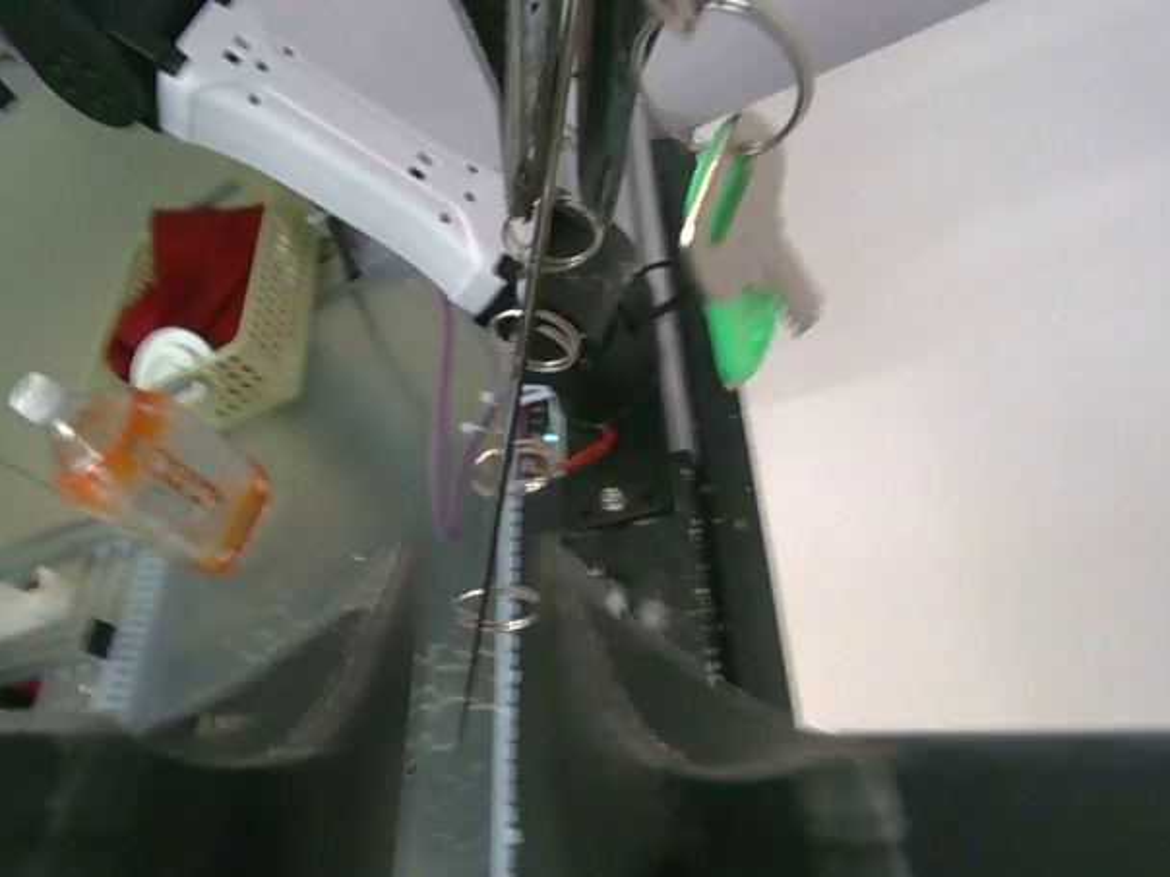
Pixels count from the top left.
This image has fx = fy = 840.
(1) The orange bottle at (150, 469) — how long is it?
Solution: 19.6 cm.
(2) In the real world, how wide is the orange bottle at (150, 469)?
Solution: 9.7 cm.
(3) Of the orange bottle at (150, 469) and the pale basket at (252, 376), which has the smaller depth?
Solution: The orange bottle.
